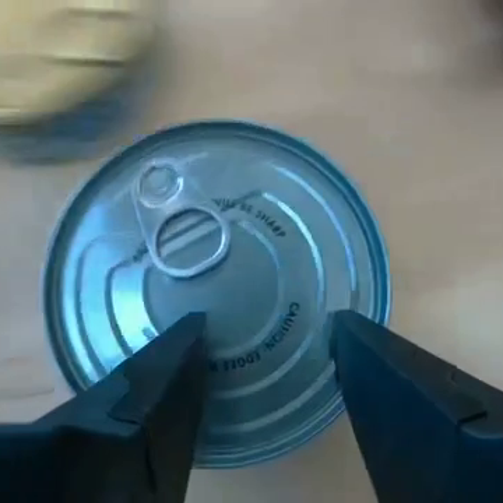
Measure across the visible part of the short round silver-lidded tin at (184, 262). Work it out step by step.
Physical size ≈ 7.3 cm
Endpoints: (76, 195), (328, 353)
Size in the image = √((328 − 76)² + (353 − 195)²) = 297 px
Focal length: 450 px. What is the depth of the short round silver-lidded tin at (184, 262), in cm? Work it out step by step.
Depth = focal length × physical size / size in the image = 450 × 7.3 / 297 = 11.1 cm
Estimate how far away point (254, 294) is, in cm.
10.9
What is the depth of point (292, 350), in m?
0.107
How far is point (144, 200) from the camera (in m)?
0.111
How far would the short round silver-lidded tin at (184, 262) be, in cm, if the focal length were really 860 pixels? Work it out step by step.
Depth = focal length × physical size / size in the image = 860 × 7.3 / 297 = 21.1 cm
